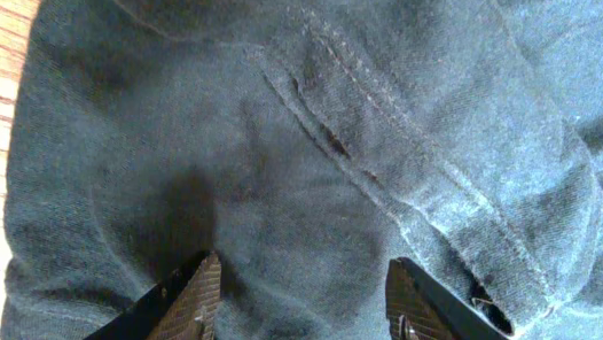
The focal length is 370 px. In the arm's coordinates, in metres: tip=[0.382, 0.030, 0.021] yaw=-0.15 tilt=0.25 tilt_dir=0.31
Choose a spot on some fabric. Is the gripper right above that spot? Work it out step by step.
Fabric: pixel (321, 103)
Spot straight below the gripper: (286, 221)
Error right in the image ≈ 0.011 m
Error up in the image ≈ 0.037 m
Image right, in the arm's axes = (cos(yaw), sin(yaw)) = (cos(-0.15), sin(-0.15)) = (0.989, -0.149)
Image up, in the arm's axes = (-sin(yaw), cos(yaw)) = (0.149, 0.989)
Move = error right × image right + error up × image up = 0.011 × (0.989, -0.149) + 0.037 × (0.149, 0.989) = (0.016, 0.035) m
Target = tip + move = (0.382, 0.030) + (0.016, 0.035) = (0.398, 0.065) m
Distance to move = √(0.016² + 0.035²) = 0.038 m
Lined up (within 0.02 m)? 0.038 ≥ 0.02, so no
